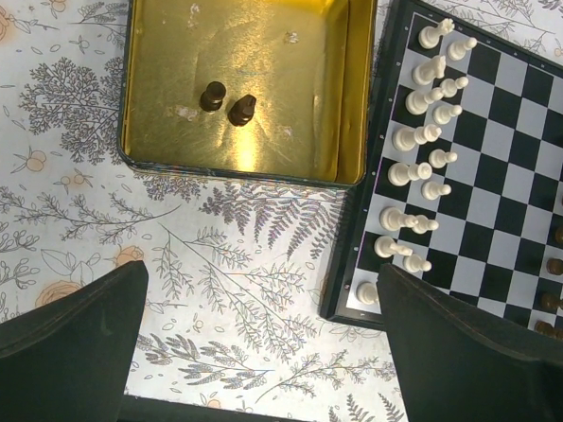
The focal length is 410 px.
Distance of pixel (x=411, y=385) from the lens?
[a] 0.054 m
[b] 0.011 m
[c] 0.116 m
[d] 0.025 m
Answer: c
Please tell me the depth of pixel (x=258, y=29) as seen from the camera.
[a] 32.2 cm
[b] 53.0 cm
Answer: a
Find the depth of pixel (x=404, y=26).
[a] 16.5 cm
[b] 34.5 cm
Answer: b
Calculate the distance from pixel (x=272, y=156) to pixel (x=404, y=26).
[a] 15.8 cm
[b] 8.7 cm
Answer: a
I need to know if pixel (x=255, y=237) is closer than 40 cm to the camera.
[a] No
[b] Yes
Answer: b
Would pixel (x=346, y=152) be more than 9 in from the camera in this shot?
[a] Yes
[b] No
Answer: a
